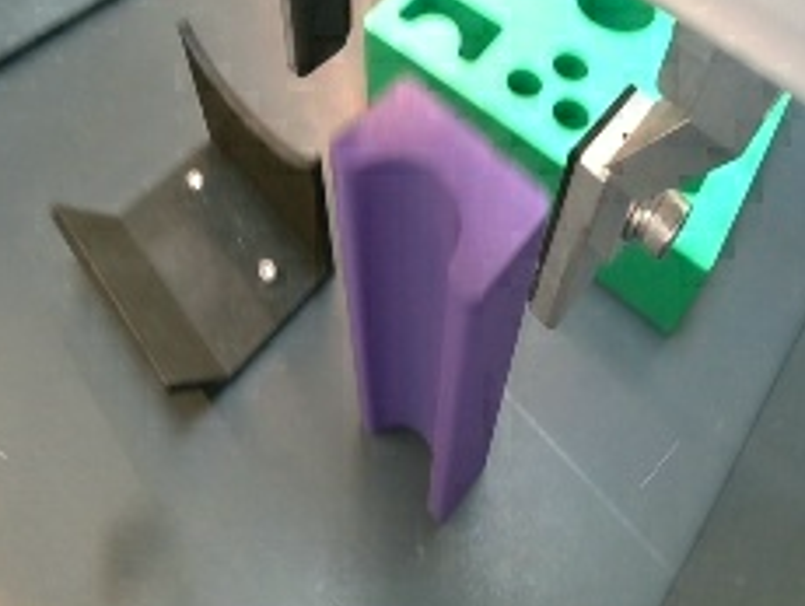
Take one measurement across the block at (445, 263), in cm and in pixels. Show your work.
Actual size ≈ 14.8 cm
Edges: (433, 97), (464, 495)
Size in pixels = √((464 − 433)² + (495 − 97)²) = 399 px
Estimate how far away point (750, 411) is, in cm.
28.5
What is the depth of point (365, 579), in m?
0.252
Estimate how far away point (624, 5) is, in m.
0.383
